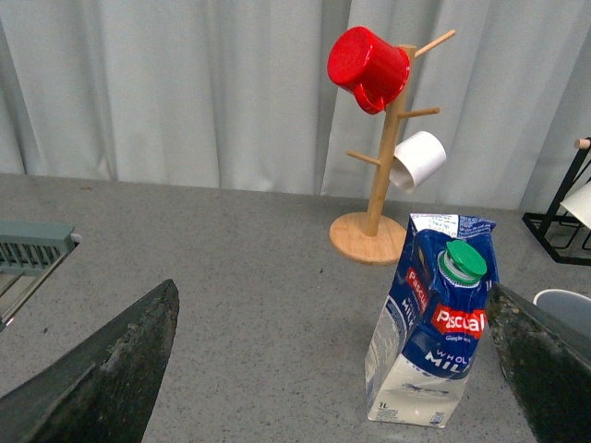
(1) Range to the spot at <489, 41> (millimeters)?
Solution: Around 564 mm.
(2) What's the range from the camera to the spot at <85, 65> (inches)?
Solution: Around 24.8 in.
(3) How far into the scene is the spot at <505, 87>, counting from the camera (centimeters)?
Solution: Around 59.6 cm.
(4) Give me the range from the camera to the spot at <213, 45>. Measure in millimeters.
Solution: Around 595 mm.
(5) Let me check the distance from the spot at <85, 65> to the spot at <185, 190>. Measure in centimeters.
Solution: Around 26.9 cm.
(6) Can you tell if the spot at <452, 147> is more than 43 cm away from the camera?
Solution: Yes.
